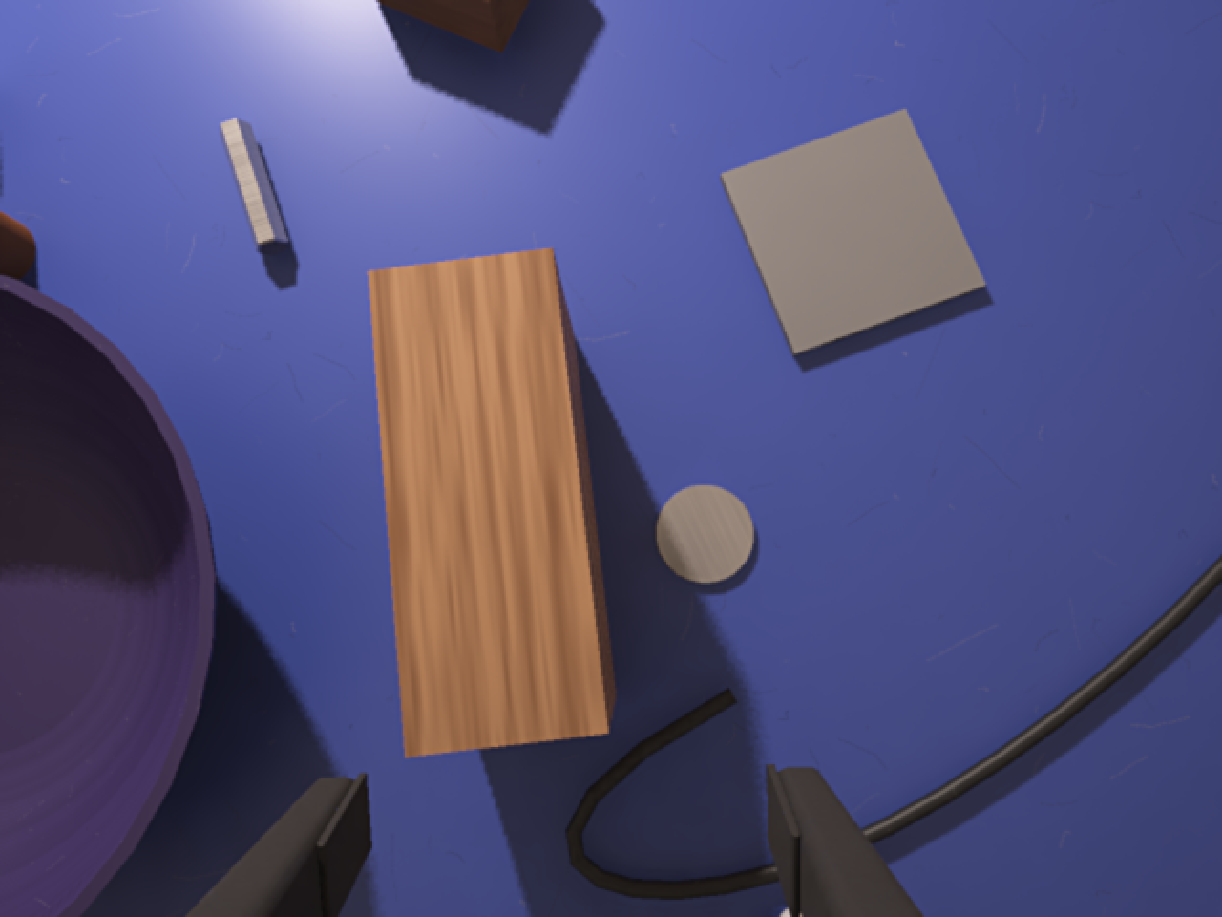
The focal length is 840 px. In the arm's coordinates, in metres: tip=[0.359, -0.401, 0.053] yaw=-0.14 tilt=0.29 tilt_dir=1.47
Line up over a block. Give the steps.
Block: at (489, 505)
Spot straight below the gripper: (594, 723)
Gap right in the image ≈ -0.016 m
Gap up in the image ≈ 0.050 m
Image right, in the arm's axes = (cos(yaw), sin(yaw)) = (cos(-0.14), sin(-0.14)) = (0.990, -0.140)
Image up, in the arm's axes = (-sin(yaw), cos(yaw)) = (0.140, 0.990)
Move = gap right * image right + gap up * image up = -0.016 * (0.990, -0.140) + 0.050 * (0.140, 0.990) = (-0.009, 0.052) m
New position = tip + move = (0.359, -0.401) + (-0.009, 0.052) = (0.350, -0.349) m
Length of the move = sqrt((-0.009)^2 + 0.052^2) = 0.053 m
Lined up already (within 0.02 m)? 0.053 >= 0.02, so no
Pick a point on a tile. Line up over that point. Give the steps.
Tile: at (850, 232)
Spot straight below the gripper: (594, 723)
Gap right in the image ≈ 0.072 m
Gap up in the image ≈ 0.127 m
Image right, in the arm's axes = (cos(yaw), sin(yaw)) = (cos(-0.14), sin(-0.14)) = (0.990, -0.140)
Image up, in the arm's axes = (-sin(yaw), cos(yaw)) = (0.140, 0.990)
Move = gap right * image right + gap up * image up = 0.072 * (0.990, -0.140) + 0.127 * (0.140, 0.990) = (0.089, 0.116) m
New position = tip + move = (0.359, -0.401) + (0.089, 0.116) = (0.448, -0.285) m
Length of the move = sqrt(0.089^2 + 0.116^2) = 0.146 m
Lined up already (within 0.02 m)? 0.146 >= 0.02, so no
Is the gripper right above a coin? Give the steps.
Coin: at (705, 533)
Spot straight below the gripper: (594, 723)
Gap right in the image ≈ 0.030 m
Gap up in the image ≈ 0.047 m
Image right, in the arm's axes = (cos(yaw), sin(yaw)) = (cos(-0.14), sin(-0.14)) = (0.990, -0.140)
Image up, in the arm's axes = (-sin(yaw), cos(yaw)) = (0.140, 0.990)
Move = gap right * image right + gap up * image up = 0.030 * (0.990, -0.140) + 0.047 * (0.140, 0.990) = (0.036, 0.042) m
New position = tip + move = (0.359, -0.401) + (0.036, 0.042) = (0.395, -0.359) m
Length of the move = sqrt(0.036^2 + 0.042^2) = 0.055 m
Lined up (within 0.02 m)? 0.055 >= 0.02, so no
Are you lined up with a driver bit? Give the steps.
Driver bit: at (252, 188)
Spot straight below the gripper: (594, 723)
Gap right in the image ≈ -0.090 m
Gap up in the image ≈ 0.144 m
Image right, in the arm's axes = (cos(yaw), sin(yaw)) = (cos(-0.14), sin(-0.14)) = (0.990, -0.140)
Image up, in the arm's axes = (-sin(yaw), cos(yaw)) = (0.140, 0.990)
Move = gap right * image right + gap up * image up = -0.090 * (0.990, -0.140) + 0.144 * (0.140, 0.990) = (-0.069, 0.155) m
New position = tip + move = (0.359, -0.401) + (-0.069, 0.155) = (0.290, -0.246) m
Length of the move = sqrt((-0.069)^2 + 0.155^2) = 0.170 m
Lined up (within 0.02 m)? 0.170 >= 0.02, so no
